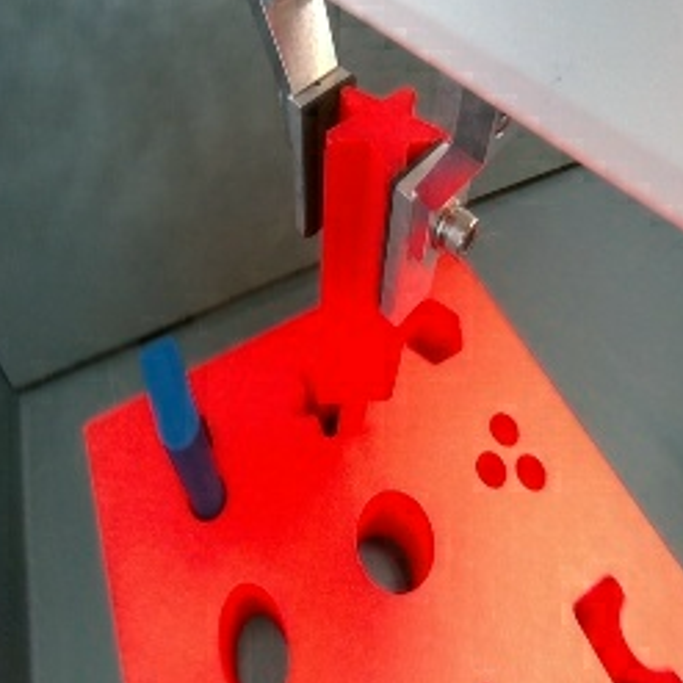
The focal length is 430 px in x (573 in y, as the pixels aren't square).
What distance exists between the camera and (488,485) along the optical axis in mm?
226

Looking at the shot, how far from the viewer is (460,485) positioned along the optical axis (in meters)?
0.212

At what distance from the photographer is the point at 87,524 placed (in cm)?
24.0

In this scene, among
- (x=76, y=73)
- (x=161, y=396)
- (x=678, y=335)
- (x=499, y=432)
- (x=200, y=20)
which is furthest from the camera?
(x=678, y=335)

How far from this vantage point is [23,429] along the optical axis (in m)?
0.262

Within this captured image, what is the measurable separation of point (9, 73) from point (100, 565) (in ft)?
0.720

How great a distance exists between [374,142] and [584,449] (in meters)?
0.176

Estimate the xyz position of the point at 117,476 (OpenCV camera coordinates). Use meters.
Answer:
(-0.107, 0.049, 0.203)

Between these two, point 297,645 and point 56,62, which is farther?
point 56,62

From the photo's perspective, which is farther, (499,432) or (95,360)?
(95,360)

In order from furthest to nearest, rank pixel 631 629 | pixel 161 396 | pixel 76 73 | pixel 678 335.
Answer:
pixel 678 335, pixel 76 73, pixel 631 629, pixel 161 396

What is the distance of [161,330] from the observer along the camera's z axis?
0.302 metres

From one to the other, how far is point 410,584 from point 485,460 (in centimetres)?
6.5

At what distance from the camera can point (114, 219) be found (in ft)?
0.911

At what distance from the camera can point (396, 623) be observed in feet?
0.598

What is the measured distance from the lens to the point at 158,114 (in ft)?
0.916

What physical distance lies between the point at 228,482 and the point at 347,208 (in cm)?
12.3

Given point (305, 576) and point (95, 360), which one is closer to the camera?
point (305, 576)

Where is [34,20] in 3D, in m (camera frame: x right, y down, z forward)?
(-0.181, -0.142, 0.248)

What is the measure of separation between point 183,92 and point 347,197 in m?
0.208

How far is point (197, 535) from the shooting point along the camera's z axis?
194 mm

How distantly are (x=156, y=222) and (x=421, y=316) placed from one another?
18.2 centimetres

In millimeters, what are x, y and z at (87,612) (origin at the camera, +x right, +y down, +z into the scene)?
(-132, 105, 220)
